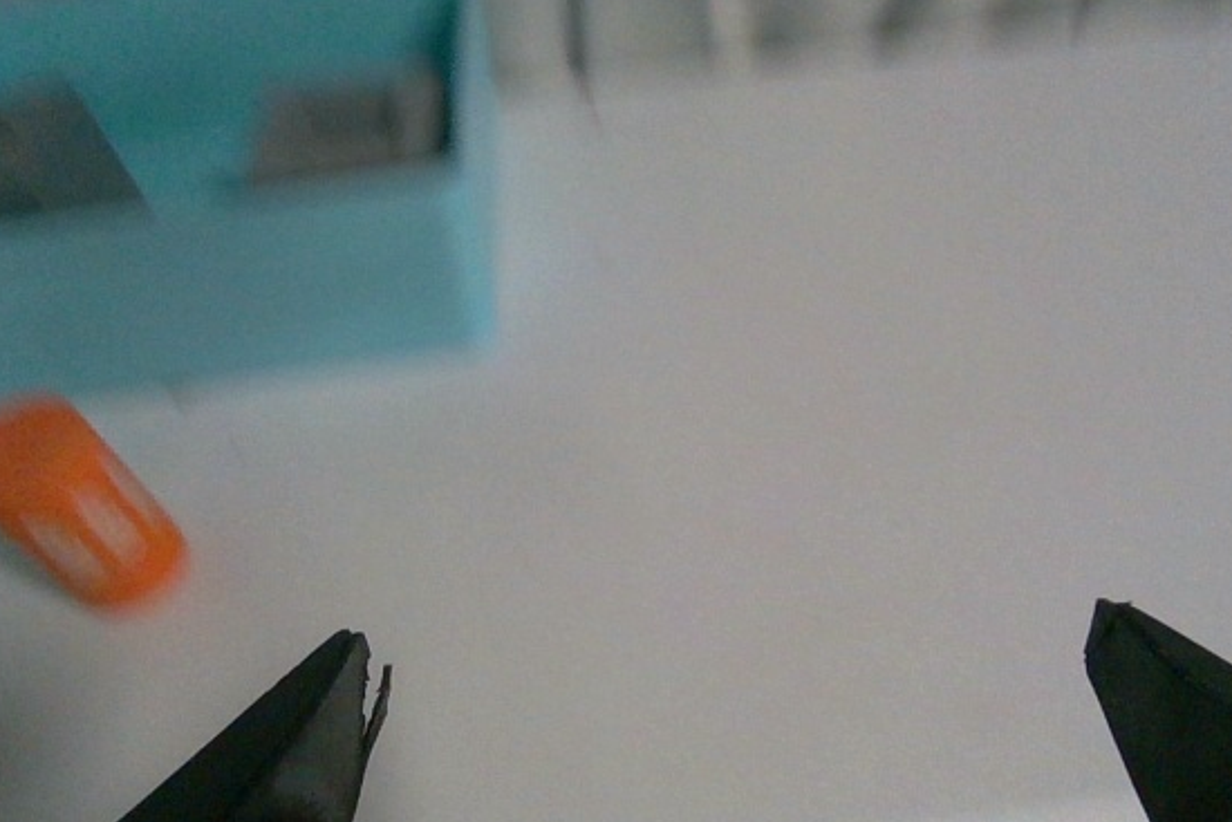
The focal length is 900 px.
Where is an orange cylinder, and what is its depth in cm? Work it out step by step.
Pixel: (30, 466)
Edges: (24, 548), (116, 456)
Size in the image = sqrt((116 - 24)^2 + (548 - 456)^2) = 130 px
Physical size ≈ 4.2 cm
Depth = focal length * physical size / size in the image = 900 * 4.2 / 130 = 29.1 cm
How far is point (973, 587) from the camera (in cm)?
33.4
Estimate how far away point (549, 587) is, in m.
0.352
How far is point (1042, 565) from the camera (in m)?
0.337
